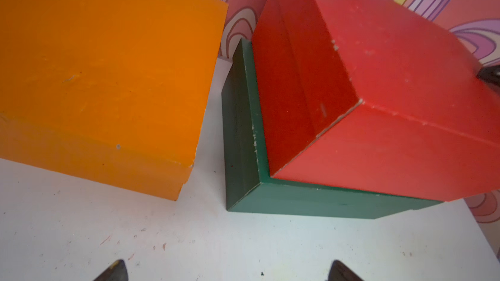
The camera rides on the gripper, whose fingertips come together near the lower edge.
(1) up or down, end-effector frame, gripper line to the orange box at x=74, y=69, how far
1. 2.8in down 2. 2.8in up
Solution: 2
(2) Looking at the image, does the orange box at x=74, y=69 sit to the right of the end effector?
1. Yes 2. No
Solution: 2
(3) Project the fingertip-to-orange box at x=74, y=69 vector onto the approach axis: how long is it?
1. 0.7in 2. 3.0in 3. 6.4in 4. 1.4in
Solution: 3
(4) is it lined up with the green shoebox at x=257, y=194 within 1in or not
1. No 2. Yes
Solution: 1
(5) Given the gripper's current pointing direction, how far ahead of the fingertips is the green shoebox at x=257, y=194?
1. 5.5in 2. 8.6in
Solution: 1
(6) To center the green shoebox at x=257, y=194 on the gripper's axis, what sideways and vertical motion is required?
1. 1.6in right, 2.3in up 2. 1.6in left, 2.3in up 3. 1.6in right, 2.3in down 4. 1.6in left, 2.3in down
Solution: 3
